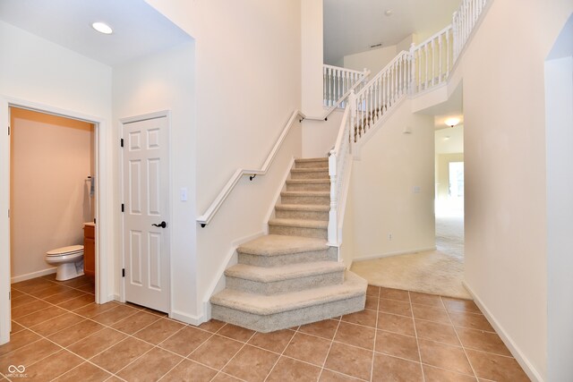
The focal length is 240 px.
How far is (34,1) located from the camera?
1.81 metres

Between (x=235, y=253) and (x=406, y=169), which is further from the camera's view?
(x=406, y=169)

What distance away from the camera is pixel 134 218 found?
2.68m

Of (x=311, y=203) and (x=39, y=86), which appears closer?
(x=39, y=86)

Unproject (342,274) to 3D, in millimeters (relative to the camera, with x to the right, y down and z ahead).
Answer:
(624, 928, 2658)

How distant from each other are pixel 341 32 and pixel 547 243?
6539mm

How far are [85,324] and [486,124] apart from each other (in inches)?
173

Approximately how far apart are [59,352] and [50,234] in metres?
2.61

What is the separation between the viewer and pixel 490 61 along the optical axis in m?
2.30

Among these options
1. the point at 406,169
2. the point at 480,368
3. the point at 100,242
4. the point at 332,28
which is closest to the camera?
the point at 480,368

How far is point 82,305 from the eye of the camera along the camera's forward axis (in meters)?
2.70

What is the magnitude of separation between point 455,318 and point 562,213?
4.87 feet

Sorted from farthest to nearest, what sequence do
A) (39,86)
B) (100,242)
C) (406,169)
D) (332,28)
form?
(332,28)
(406,169)
(100,242)
(39,86)

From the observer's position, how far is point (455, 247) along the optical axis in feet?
16.3

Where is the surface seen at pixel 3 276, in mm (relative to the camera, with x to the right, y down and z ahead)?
(-2415, 732, 2031)

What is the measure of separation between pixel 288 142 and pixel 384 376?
3.42 meters

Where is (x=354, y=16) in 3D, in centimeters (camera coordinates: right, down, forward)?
(160, -414, 565)

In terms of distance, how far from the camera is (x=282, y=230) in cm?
333

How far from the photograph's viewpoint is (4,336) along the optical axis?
202 centimetres

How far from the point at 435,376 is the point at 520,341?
745 mm

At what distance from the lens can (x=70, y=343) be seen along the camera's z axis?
204 centimetres

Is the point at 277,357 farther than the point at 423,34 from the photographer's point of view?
No

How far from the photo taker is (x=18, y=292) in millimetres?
3010
